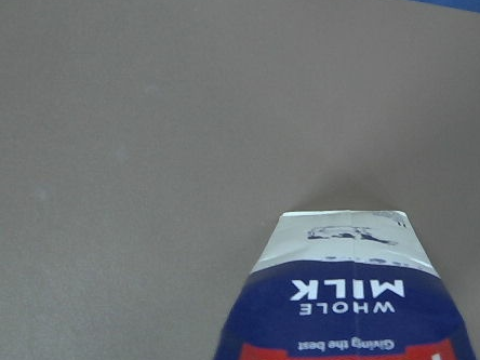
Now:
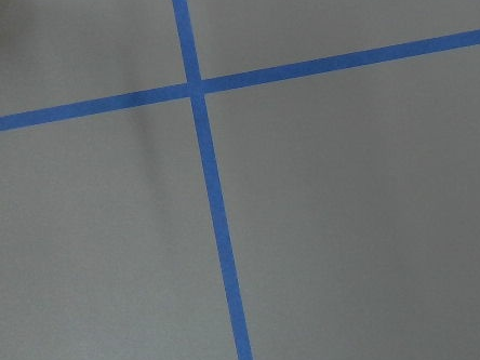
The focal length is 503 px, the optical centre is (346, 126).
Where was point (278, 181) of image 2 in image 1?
out of view
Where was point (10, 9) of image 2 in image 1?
out of view
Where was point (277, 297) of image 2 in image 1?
out of view
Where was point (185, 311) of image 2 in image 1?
out of view
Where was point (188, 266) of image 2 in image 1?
out of view
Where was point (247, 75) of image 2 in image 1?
out of view
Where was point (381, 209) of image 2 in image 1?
out of view
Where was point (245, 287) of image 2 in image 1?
out of view
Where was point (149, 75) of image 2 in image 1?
out of view
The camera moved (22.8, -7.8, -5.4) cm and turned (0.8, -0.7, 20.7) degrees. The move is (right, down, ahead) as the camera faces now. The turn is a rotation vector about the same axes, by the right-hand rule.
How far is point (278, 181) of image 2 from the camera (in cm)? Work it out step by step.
Same point in image 1: out of view, so can't triangulate
Depth ≈ 35.1 cm
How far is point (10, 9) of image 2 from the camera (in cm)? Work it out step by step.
Same point in image 1: out of view, so can't triangulate
Depth ≈ 34.9 cm
